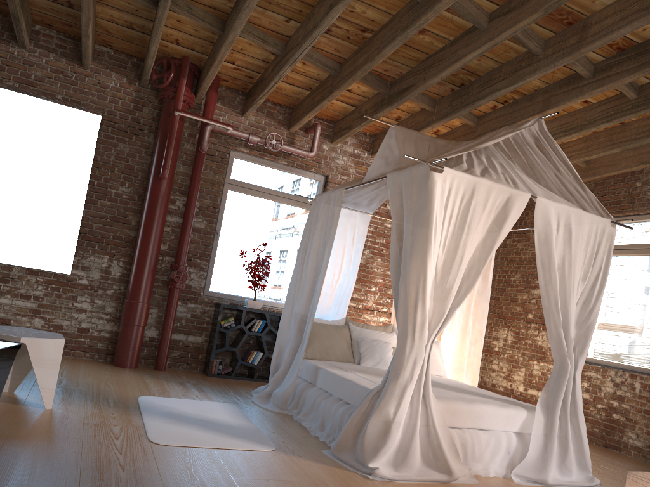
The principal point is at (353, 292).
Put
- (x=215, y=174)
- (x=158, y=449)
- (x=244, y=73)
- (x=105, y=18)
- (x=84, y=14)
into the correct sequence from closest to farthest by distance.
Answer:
(x=158, y=449) < (x=84, y=14) < (x=105, y=18) < (x=244, y=73) < (x=215, y=174)

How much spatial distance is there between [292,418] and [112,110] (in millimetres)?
3938

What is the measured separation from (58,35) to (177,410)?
4.27m

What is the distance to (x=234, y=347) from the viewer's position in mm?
6586

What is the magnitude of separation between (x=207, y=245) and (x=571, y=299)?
415 centimetres

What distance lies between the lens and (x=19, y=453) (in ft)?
9.53

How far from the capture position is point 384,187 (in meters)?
5.70

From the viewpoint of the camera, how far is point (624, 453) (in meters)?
6.03

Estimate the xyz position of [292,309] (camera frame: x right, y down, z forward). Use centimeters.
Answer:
(-61, 18, 563)

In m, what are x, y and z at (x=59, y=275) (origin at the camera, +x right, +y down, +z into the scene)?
(-3.12, -0.17, 5.97)

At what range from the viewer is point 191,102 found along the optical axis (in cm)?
616

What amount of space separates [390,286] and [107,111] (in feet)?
13.2

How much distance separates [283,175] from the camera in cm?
705

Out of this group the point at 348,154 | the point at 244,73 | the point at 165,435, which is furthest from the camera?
the point at 348,154

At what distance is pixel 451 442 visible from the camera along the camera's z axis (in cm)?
390

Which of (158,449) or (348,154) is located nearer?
(158,449)

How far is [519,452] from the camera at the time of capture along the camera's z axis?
4.29 meters

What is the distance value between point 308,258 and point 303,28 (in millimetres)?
2062

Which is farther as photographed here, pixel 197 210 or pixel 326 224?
pixel 197 210

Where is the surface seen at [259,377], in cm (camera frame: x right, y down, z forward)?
(-112, 104, 678)

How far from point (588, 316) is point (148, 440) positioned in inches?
132

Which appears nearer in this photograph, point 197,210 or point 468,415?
point 468,415

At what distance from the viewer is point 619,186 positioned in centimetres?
669
